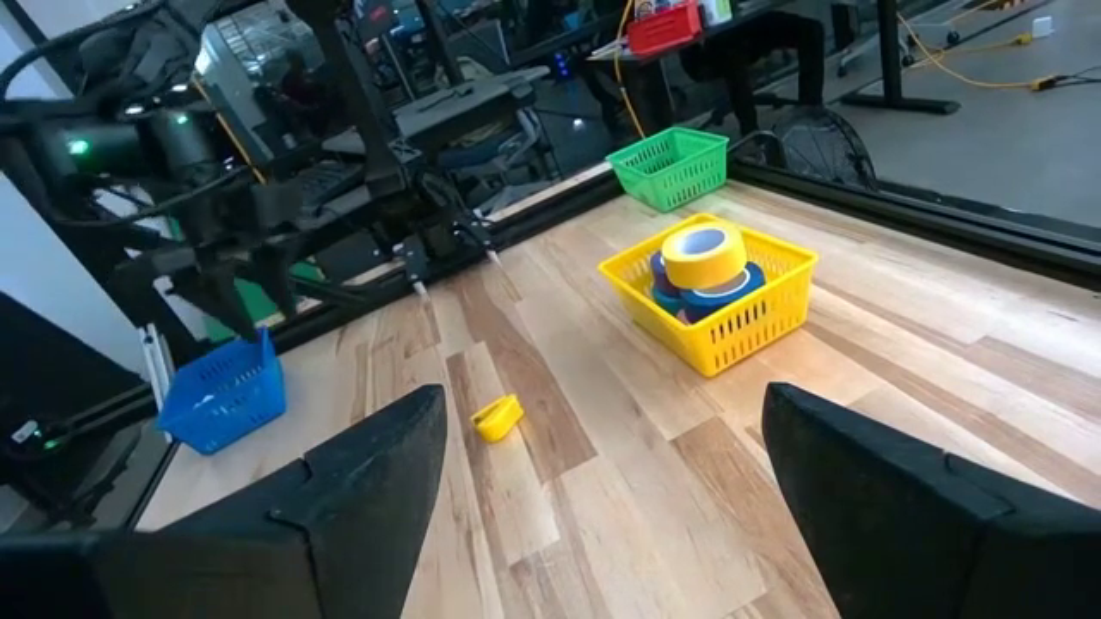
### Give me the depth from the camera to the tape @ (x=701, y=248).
~42.9 cm

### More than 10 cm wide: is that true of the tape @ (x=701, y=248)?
no

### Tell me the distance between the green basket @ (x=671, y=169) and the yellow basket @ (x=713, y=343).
~34.0 cm

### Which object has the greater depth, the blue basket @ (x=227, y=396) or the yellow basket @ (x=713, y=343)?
the blue basket

